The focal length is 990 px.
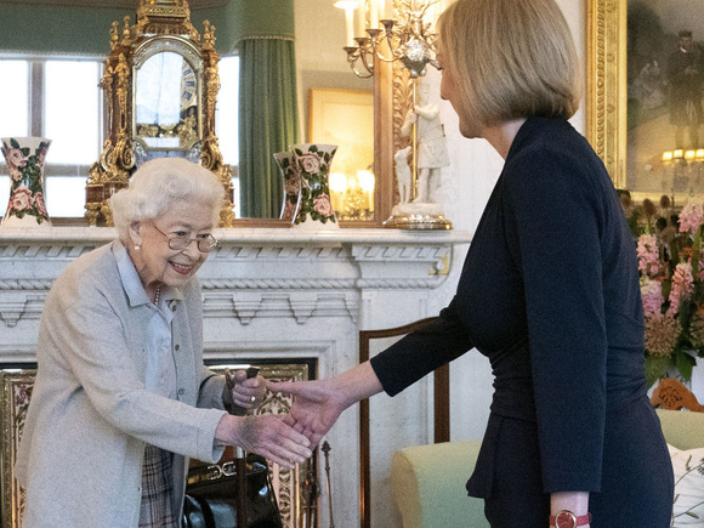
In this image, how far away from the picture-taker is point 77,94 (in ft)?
13.0

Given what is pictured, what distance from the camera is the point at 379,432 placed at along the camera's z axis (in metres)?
4.17

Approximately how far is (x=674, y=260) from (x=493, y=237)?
269 cm

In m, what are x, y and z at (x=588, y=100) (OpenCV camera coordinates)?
(1.06, -0.73, 4.44)

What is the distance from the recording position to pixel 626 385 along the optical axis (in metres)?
1.50

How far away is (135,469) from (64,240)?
5.79ft

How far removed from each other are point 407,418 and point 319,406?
6.80 feet

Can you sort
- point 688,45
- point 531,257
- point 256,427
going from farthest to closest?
point 688,45, point 256,427, point 531,257

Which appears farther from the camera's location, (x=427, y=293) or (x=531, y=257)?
(x=427, y=293)

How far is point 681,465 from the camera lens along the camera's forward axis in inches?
119

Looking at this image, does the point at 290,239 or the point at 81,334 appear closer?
the point at 81,334

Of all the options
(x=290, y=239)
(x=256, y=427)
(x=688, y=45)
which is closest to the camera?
(x=256, y=427)

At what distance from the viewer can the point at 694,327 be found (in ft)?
12.7

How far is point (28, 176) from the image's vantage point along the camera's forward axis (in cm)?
372

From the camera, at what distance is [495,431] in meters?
1.55

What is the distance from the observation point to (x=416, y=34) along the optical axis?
3819 millimetres

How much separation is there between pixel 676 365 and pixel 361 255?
1.37 m

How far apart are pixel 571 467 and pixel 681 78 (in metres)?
3.60

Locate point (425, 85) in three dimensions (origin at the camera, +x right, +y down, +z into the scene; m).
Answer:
(0.29, -0.71, 3.98)

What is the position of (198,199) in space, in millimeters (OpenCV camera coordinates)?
(-350, -147, 2273)

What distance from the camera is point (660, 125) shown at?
4.56 metres

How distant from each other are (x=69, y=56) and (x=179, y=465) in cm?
221
